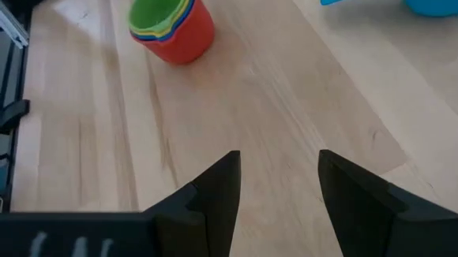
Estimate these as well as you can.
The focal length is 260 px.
Question: in gripper frame, up/down to the orange cup seen at x=188, y=43?
Answer: 1.3 in up.

Question: tcp to the orange cup seen at x=188, y=43 along the approach axis, how far
Answer: Roughly 7.0 in.

Question: Compute the lateral displacement of the orange cup seen at x=188, y=43 from the center of the fingertips.
Answer: 3.1 in left.

